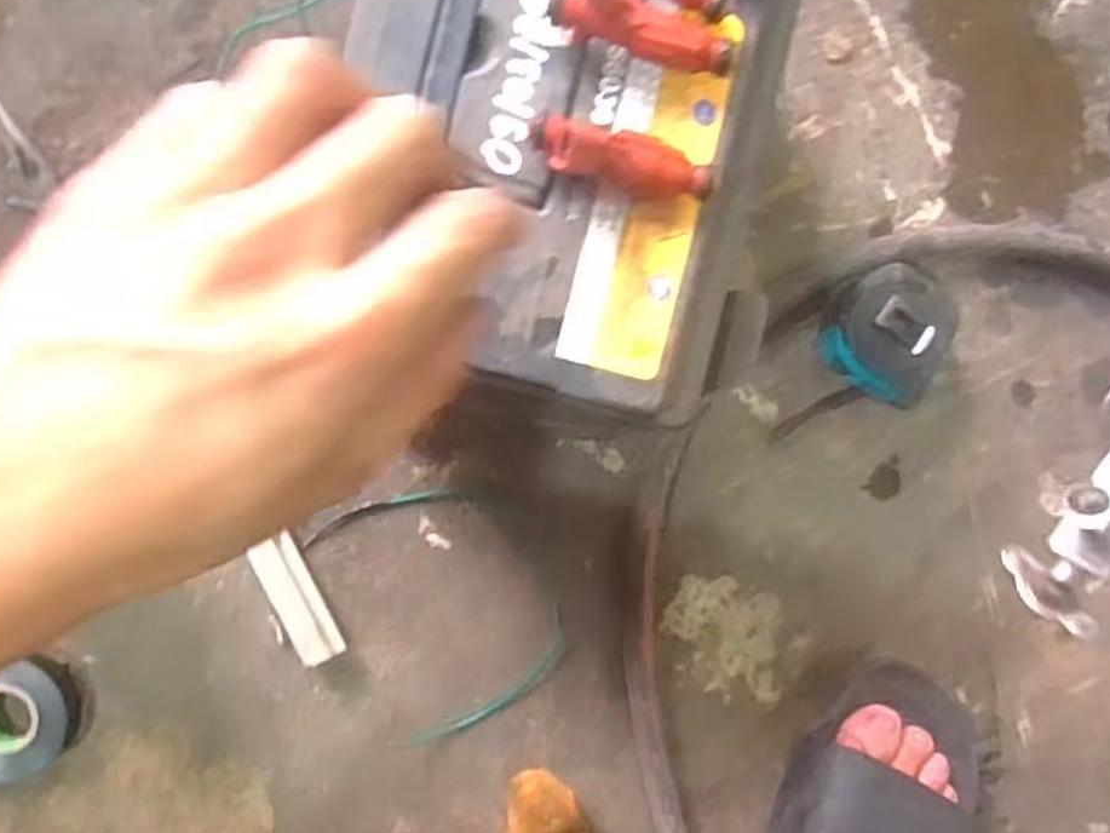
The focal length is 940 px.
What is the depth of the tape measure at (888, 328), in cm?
53.5
